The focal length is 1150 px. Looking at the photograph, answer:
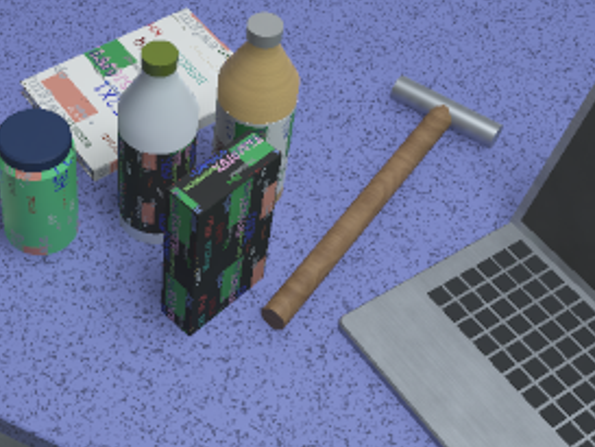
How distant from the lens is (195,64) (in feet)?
3.84

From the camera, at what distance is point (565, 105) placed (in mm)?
1213

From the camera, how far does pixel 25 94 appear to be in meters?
1.14

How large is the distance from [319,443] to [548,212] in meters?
0.30

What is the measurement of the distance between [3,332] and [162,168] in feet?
0.64

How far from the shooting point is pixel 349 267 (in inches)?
41.58

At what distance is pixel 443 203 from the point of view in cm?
111.4

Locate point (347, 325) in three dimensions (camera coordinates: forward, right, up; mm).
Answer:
(1003, 41, -86)

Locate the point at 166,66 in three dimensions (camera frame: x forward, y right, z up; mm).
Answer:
(898, -102, 123)

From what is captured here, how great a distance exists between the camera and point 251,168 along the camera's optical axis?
2.928 feet

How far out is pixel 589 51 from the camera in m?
1.27

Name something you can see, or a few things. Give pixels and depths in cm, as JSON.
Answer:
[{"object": "bottle", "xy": [153, 140], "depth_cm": 93.6}, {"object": "hammer", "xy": [380, 190], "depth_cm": 108.2}]

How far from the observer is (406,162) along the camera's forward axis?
1.11m
